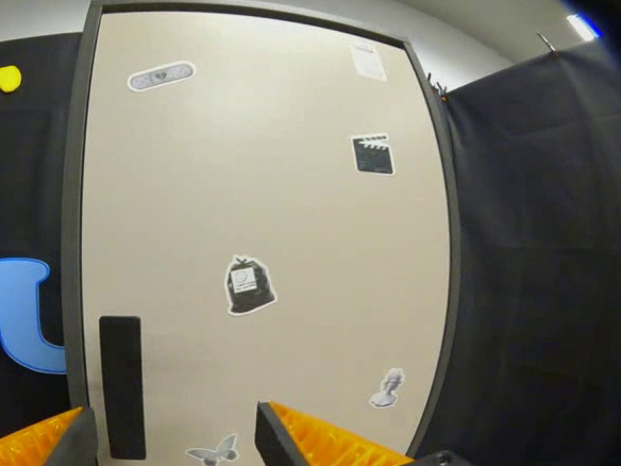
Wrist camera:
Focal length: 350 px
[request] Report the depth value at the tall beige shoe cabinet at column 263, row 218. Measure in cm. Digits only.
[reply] 29.2
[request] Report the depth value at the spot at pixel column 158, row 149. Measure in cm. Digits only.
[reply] 26.6
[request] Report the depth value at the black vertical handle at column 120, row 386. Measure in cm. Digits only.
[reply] 23.0
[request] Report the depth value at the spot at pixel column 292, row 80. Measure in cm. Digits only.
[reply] 32.6
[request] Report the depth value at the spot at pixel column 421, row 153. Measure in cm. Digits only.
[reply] 36.2
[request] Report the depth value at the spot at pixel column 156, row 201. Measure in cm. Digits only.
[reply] 26.0
